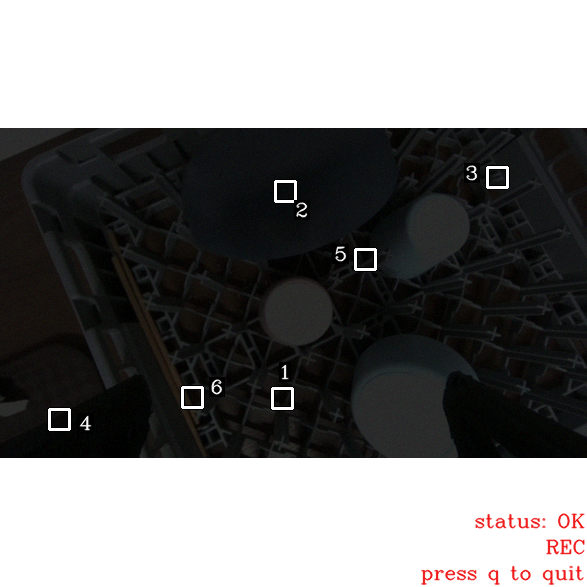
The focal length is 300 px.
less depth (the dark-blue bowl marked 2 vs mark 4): Mark 4.
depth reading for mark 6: 0.334 m.
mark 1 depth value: 0.344 m.
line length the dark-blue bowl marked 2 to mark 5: 0.172 m.
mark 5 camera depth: 0.352 m.
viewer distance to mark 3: 0.357 m.
